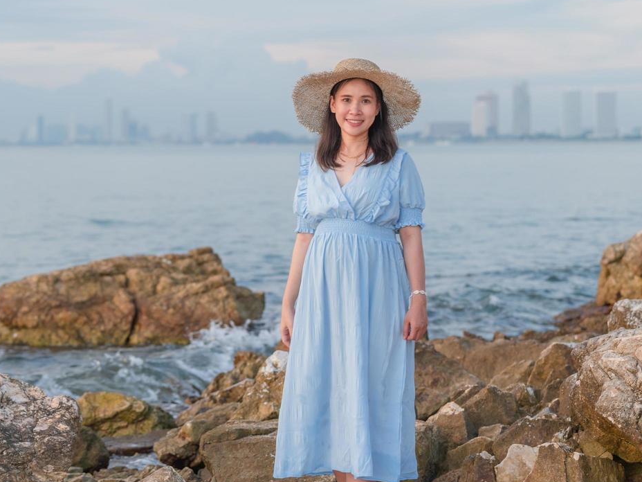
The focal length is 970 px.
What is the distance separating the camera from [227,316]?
14151 millimetres

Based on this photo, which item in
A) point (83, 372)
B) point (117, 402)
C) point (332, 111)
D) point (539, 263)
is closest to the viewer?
point (332, 111)

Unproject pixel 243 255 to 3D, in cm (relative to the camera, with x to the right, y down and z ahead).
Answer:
(-218, 40, 2716)

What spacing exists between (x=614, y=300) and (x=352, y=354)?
11045mm

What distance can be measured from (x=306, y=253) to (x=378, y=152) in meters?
0.68

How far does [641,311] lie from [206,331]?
8.70 metres

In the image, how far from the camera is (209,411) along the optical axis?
8.03 meters

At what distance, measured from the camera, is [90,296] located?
46.2ft

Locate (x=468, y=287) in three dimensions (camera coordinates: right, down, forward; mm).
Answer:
(2991, 938, 20069)

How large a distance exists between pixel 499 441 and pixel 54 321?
9.63 m

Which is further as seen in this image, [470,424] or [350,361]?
[470,424]

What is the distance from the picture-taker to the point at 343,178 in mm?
5210

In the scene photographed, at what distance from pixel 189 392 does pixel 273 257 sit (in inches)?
592

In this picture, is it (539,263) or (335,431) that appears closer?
(335,431)

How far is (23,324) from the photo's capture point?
13.9m

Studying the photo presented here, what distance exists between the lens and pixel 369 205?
508cm

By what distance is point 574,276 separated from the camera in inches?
859

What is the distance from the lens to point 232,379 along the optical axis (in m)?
10.0

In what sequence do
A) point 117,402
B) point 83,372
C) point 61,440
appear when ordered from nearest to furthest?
1. point 61,440
2. point 117,402
3. point 83,372

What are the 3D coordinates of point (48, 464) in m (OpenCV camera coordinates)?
(-1.26, 1.03, 4.43)

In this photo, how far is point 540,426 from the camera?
17.4ft

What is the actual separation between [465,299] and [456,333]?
3406 millimetres
